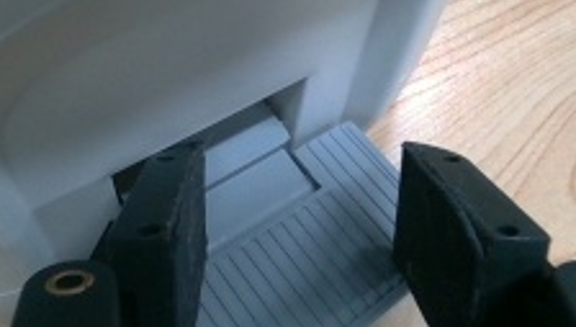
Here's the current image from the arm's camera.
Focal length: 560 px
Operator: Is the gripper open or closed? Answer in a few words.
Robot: It is open.
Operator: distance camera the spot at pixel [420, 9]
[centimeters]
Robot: 10
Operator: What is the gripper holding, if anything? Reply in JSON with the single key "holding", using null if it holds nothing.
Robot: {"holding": null}
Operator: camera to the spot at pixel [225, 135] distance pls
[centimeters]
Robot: 11
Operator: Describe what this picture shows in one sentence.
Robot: Two black gripper fingers are in front of a pale grey or white object with a ribbed grey pedal-like part sticking out of an opening at its base, on a light wood-grain surface.
